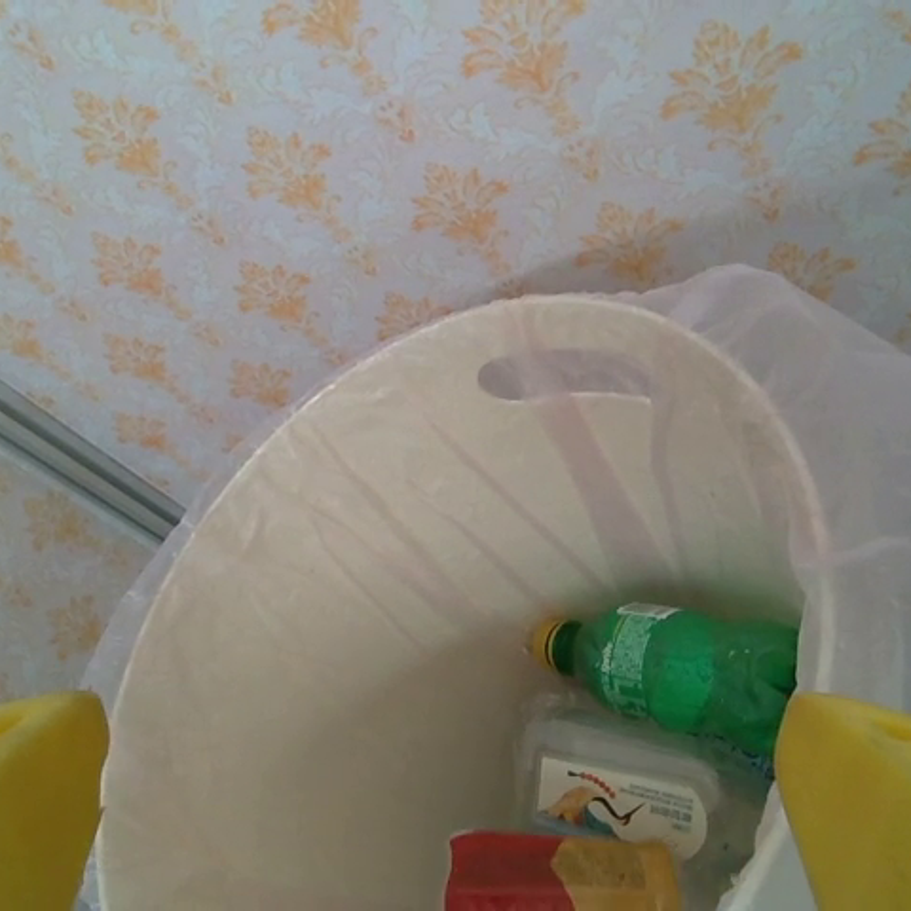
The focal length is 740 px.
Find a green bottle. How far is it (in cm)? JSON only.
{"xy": [682, 669], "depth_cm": 35.0}
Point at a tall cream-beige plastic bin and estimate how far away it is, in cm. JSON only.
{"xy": [710, 445], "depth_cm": 28.2}
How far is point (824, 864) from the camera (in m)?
0.084
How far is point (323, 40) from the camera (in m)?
0.343
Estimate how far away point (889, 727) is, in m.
0.081
